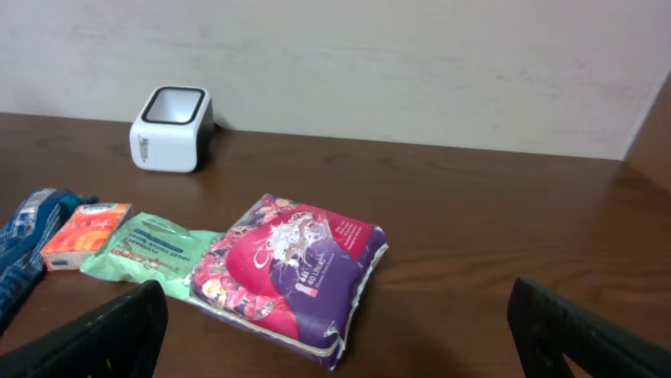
**is the spot at pixel <518, 123> further away than 100 cm from cam
(Y/N)**
N

**I want the depth gap: how far behind the spot at pixel <327, 309> is the spot at pixel <478, 141>, in cm?**
38.0 cm

**Next: the purple pouch @ <288, 267> or the spot at pixel <45, 69>, which is closer to the camera?**
the purple pouch @ <288, 267>

**Please report the distance between the lens and the spot at pixel <290, 20>. [cm]**
51.5 cm

**What's the as-the-crow-flies distance from the spot at pixel <327, 309> to the purple pouch @ <288, 267>, in cm?**
4.2 cm

**Estimate, in the real 3D scene, the distance from the spot at pixel <45, 69> to the spot at pixel <290, 20>. [cm]**
42.0 cm

**what depth is the spot at pixel <192, 198> at
[cm]**
41.8 cm

